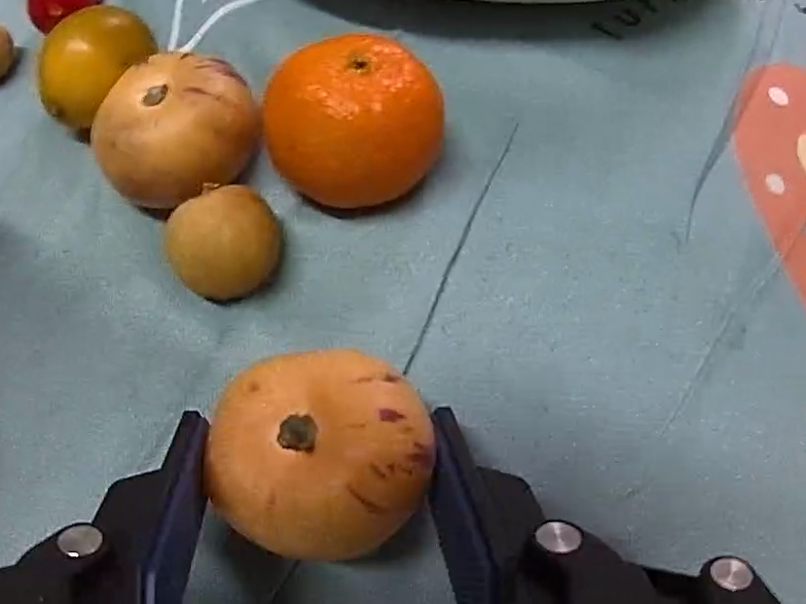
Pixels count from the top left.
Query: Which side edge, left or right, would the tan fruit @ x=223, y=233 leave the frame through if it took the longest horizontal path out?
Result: right
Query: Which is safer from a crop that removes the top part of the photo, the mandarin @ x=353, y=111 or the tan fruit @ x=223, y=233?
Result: the tan fruit
